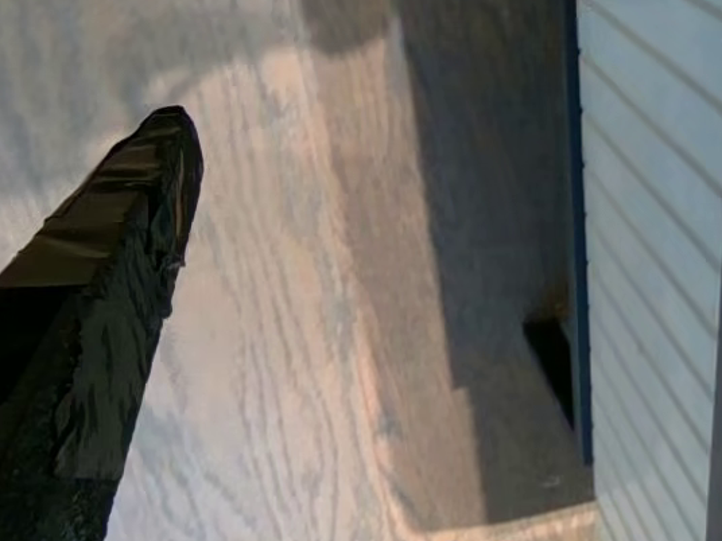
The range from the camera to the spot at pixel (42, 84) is 0.387 m.
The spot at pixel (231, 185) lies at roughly 0.424 m from the camera.
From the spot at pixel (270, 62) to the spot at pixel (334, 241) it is 0.100 m.
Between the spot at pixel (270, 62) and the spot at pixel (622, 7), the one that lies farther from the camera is the spot at pixel (270, 62).
